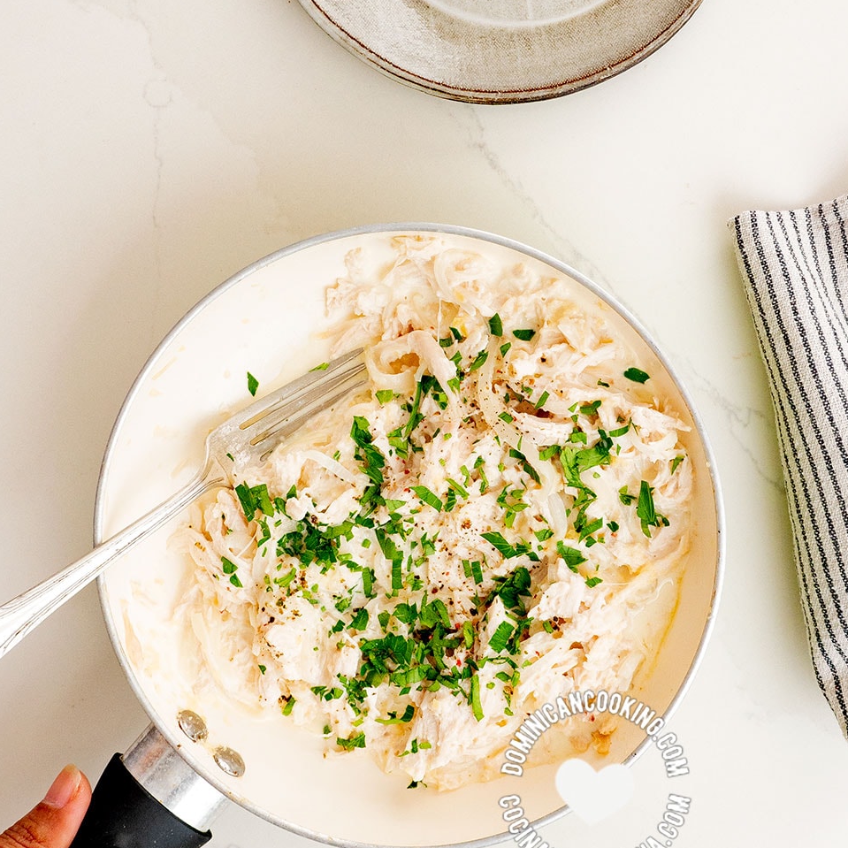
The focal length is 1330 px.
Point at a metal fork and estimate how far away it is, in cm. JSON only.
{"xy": [73, 578], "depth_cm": 47.0}
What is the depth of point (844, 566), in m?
0.545
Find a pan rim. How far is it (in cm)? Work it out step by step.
Location: (332, 240)
Opposite edges: (213, 784), (566, 263)
Size in pixels = sqrt((566 - 213)^2 + (784 - 263)^2) = 629 px
True size: about 23.2 cm
Depth = focal length * true size / size in pixels = 1330 * 23.2 / 629 = 49.1 cm
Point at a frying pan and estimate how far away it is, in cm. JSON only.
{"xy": [162, 639], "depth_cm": 52.0}
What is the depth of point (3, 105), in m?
0.563
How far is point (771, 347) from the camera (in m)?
0.561
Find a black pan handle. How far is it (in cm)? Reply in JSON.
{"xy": [138, 819], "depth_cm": 48.4}
